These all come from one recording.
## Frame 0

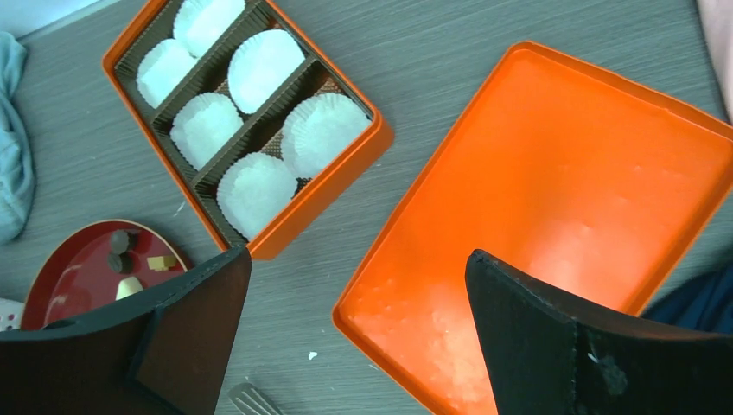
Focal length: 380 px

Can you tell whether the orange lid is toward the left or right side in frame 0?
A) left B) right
B) right
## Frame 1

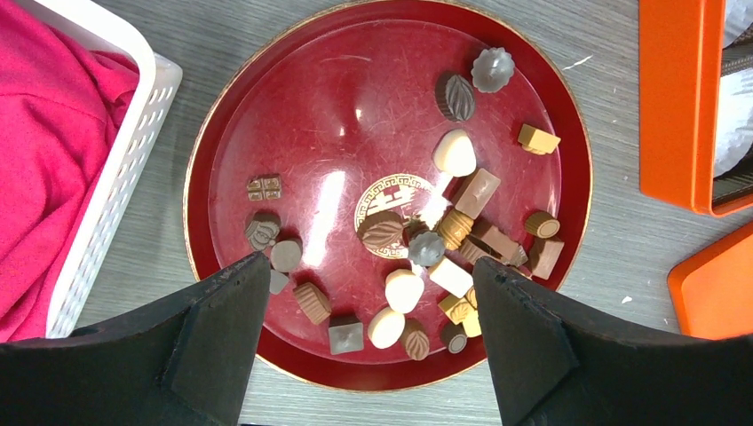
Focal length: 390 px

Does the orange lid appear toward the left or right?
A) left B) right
B) right
